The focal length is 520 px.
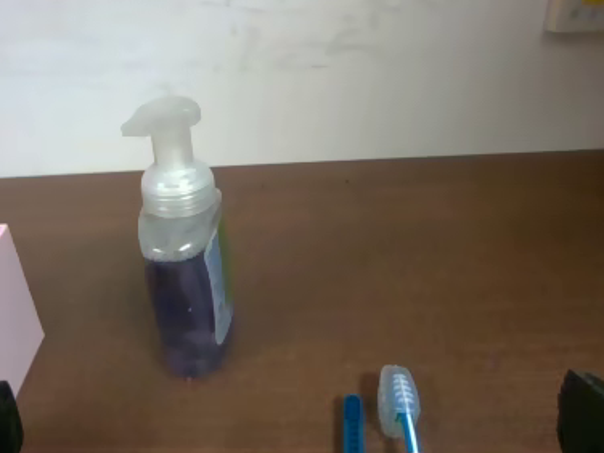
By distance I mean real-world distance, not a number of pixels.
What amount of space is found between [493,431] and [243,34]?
44.1 centimetres

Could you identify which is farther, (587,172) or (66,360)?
(587,172)

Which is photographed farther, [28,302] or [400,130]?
[400,130]

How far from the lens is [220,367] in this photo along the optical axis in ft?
1.107

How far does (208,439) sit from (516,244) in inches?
12.33

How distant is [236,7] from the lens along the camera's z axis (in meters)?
0.536

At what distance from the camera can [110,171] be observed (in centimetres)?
61.2

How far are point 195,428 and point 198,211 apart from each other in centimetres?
12.4

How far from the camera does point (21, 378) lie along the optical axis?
1.052ft

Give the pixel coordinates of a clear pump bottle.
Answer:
(185, 285)

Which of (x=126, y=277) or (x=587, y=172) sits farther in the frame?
(x=587, y=172)

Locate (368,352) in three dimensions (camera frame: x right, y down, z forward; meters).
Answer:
(0.043, 0.084, 0.351)

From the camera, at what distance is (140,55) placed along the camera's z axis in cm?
55.1

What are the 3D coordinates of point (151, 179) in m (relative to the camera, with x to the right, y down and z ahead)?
(-0.084, -0.026, 0.284)

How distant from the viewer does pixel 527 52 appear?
1.935ft

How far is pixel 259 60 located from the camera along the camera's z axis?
0.565 meters

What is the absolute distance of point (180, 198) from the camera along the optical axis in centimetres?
28.0

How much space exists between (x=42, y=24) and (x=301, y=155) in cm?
31.5
